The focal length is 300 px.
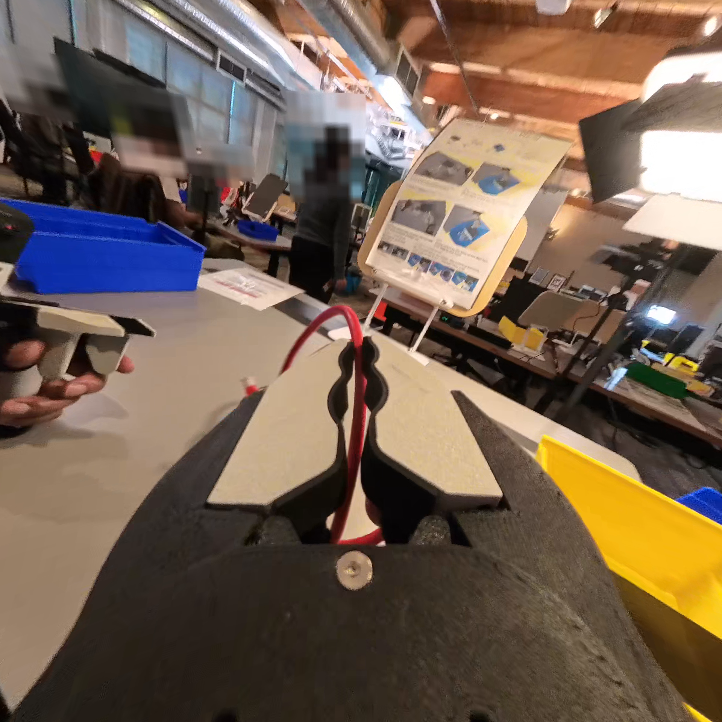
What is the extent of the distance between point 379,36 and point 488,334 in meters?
3.727

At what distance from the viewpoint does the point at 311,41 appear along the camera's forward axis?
15.135 feet

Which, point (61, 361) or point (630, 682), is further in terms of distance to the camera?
point (61, 361)

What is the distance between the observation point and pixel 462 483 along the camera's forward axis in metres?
0.068

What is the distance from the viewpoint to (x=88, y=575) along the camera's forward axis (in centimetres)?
21.5

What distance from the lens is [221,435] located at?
80 millimetres

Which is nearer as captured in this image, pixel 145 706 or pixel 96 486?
pixel 145 706

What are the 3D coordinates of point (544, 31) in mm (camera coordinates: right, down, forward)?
(2027, -3637, 3343)

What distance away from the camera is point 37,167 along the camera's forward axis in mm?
3164

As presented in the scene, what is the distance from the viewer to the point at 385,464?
7.2 cm

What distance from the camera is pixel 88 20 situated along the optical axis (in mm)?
4265

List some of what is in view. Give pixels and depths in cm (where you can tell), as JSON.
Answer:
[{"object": "paper sheet", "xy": [250, 285], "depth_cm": 86.0}, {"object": "blue bin", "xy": [97, 254], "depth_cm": 52.7}, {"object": "stand", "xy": [449, 234], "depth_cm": 66.4}, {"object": "red ethernet cord", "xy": [353, 441]}]

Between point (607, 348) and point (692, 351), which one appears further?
point (692, 351)

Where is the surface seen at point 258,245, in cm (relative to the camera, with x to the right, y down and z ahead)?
(-83.8, -94.3, 247.7)

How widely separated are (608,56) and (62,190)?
605.7cm

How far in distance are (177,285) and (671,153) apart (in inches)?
35.92

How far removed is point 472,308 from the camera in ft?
2.127

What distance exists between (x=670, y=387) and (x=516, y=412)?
177.0 cm
